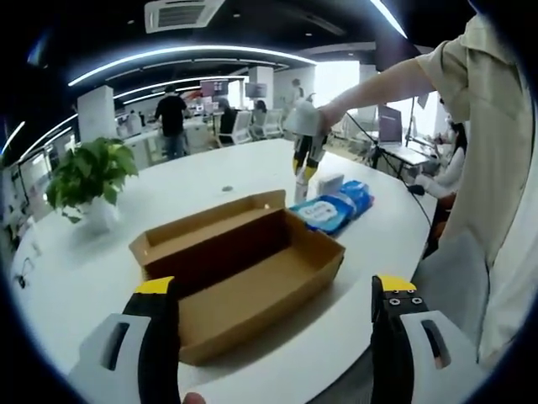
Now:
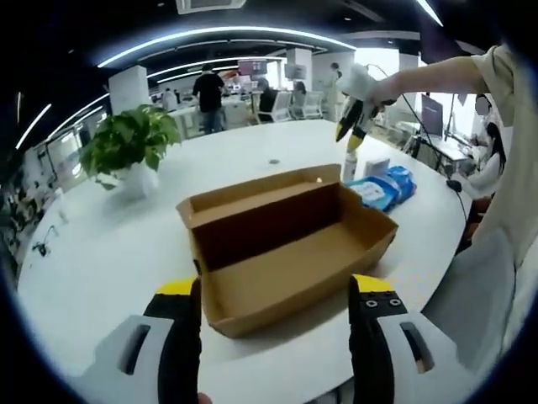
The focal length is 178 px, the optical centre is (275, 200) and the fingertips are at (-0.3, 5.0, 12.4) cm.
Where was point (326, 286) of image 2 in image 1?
[274, 311]
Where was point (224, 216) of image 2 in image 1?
[177, 250]
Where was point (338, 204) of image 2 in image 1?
[286, 230]
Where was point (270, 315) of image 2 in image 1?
[220, 343]
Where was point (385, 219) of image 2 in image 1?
[331, 242]
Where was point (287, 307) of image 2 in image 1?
[234, 335]
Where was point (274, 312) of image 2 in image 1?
[222, 341]
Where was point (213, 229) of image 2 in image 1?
[168, 263]
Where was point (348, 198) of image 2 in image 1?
[294, 223]
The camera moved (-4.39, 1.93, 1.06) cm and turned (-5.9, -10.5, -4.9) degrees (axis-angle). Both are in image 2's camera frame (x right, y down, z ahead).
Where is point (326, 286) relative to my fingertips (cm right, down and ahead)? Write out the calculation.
In image 1: (274, 311)
Lens distortion: too large to triangulate
Depth by eye: about 19.7 cm
Right of the camera: about 6.4 cm
Down from the camera: about 10.7 cm
From the fingertips = (right, down, depth) - fingertips = (6.4, 10.7, 19.7) - (-0.3, 5.0, 12.4) = (6.7, 5.7, 7.3) cm
Between the fingers? no
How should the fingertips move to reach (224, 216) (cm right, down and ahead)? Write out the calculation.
In image 1: (177, 250)
Lens distortion: too large to triangulate
Depth by eye: about 26.4 cm
Right of the camera: about -7.7 cm
Down from the camera: about 2.5 cm
From the fingertips = (right, down, depth) - fingertips = (-7.7, 2.5, 26.4) - (-0.3, 5.0, 12.4) = (-7.4, -2.5, 14.0) cm
Between the fingers? no
